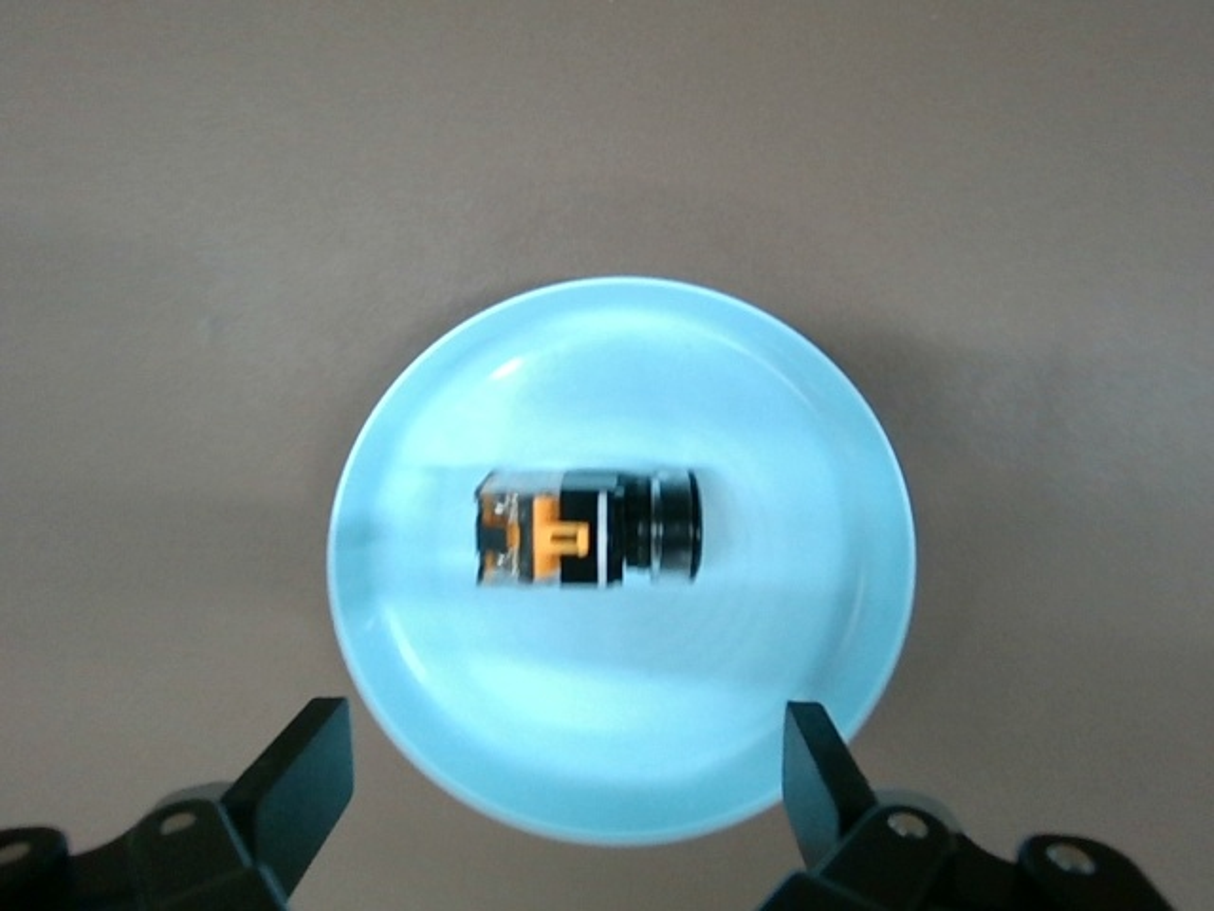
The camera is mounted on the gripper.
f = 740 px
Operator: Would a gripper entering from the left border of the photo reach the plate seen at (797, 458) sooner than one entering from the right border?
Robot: no
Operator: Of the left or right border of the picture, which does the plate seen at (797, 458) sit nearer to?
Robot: right
